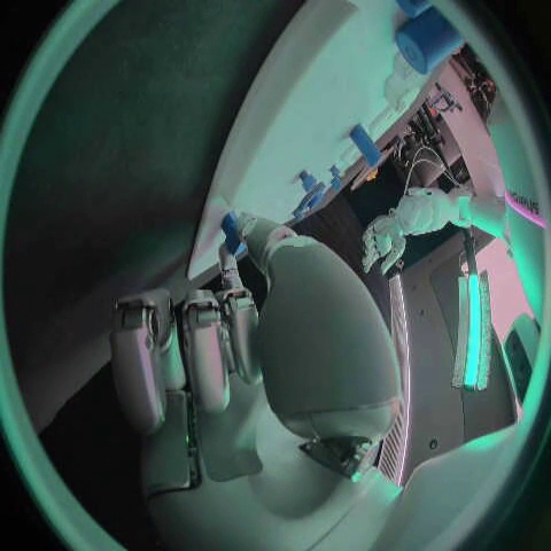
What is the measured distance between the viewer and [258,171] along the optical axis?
8.0 centimetres

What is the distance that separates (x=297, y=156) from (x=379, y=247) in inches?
15.42

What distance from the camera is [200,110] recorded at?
45 mm

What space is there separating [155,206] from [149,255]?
0.038 meters

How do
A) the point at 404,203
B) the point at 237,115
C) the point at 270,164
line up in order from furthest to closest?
the point at 404,203 > the point at 270,164 > the point at 237,115

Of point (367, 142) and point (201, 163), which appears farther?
point (367, 142)

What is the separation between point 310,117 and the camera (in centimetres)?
6.5

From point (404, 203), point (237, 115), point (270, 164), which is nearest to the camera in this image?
point (237, 115)

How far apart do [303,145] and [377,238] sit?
0.391 meters

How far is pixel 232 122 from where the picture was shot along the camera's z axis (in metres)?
0.060

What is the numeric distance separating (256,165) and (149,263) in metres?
0.094

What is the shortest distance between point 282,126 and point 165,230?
85 mm

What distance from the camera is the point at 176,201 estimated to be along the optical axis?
0.247ft

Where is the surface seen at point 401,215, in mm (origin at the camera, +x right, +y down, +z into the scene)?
(352, -130, 320)

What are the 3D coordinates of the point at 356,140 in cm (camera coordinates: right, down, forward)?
(8.4, -10.7, 11.8)

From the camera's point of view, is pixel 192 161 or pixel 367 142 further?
pixel 367 142

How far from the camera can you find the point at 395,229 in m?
0.336

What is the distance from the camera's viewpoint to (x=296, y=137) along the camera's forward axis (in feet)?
0.243

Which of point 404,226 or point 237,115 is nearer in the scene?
point 237,115

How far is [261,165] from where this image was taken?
7.7cm

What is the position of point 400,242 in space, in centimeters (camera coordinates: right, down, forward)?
(34.8, -7.0, 33.0)

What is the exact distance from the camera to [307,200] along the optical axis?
266mm

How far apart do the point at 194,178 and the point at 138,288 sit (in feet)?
0.304
